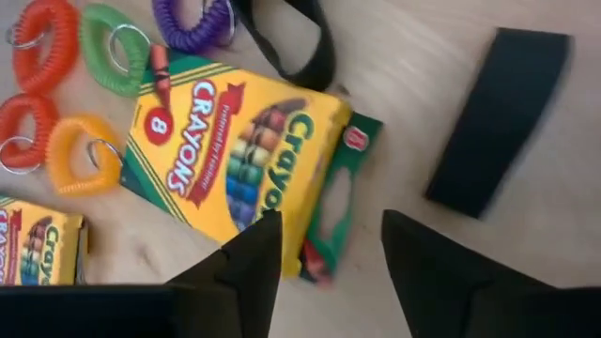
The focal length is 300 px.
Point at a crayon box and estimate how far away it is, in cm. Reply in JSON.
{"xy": [244, 159], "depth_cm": 12.9}
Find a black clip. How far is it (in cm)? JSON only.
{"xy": [498, 122], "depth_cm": 9.7}
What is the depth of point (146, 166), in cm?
15.1
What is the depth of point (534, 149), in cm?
9.8
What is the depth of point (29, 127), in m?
0.197
